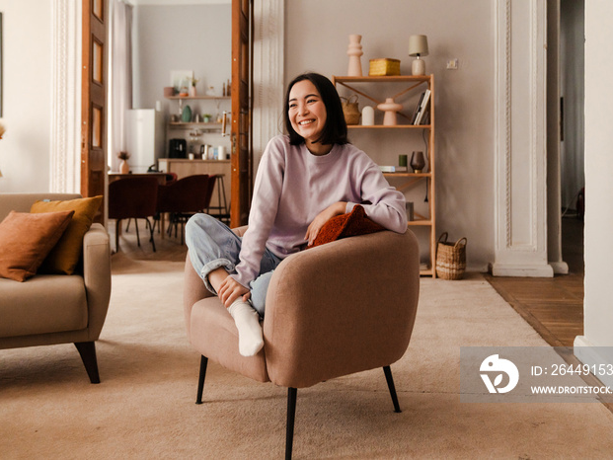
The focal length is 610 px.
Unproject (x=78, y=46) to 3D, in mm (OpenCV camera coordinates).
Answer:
(-1965, -1578, 5219)

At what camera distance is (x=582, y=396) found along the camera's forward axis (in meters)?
2.14

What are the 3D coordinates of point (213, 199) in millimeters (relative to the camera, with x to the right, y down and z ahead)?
(-1362, -442, 8893)

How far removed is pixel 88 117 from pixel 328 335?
3.60 meters

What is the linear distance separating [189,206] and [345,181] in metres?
5.06

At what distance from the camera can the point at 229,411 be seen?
6.60 ft

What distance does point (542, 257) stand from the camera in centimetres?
485

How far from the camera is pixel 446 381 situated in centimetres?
230

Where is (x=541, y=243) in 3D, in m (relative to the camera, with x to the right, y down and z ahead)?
(1.87, 0.11, 4.85)

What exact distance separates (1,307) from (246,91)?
328cm

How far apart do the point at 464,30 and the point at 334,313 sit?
398 centimetres

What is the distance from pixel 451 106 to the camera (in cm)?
499

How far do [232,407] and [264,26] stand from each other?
3.82m

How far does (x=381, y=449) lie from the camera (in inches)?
68.3

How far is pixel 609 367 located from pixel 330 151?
4.23 ft

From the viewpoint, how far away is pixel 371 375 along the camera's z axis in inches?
94.1

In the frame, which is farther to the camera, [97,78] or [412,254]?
[97,78]

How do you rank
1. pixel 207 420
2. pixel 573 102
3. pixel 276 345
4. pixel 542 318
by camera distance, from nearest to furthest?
pixel 276 345, pixel 207 420, pixel 542 318, pixel 573 102

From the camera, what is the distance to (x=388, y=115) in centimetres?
483

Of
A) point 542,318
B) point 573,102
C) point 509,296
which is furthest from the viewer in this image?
point 573,102

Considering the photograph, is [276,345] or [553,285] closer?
[276,345]

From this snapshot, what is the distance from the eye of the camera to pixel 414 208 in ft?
17.0

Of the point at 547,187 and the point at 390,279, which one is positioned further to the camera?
the point at 547,187
